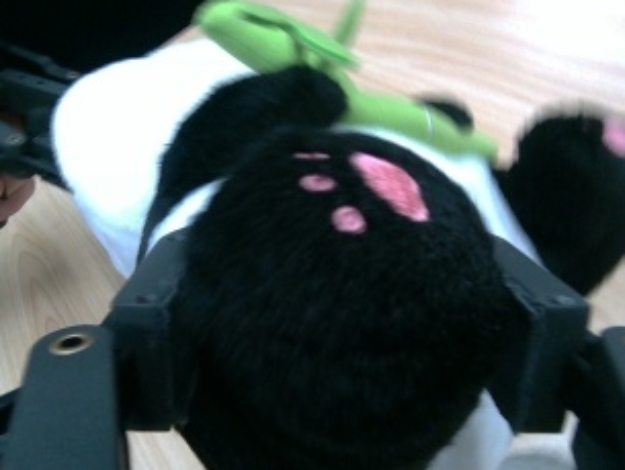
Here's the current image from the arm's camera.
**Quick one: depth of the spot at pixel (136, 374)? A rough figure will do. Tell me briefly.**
The depth is 67 mm.

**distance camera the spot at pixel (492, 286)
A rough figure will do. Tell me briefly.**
71 mm or so.

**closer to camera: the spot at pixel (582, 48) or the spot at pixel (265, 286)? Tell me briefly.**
Pretty sure it's the spot at pixel (265, 286).

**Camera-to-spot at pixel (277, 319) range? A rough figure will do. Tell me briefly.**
63 mm.

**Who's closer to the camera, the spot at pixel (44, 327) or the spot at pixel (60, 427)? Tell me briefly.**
The spot at pixel (60, 427), it seems.

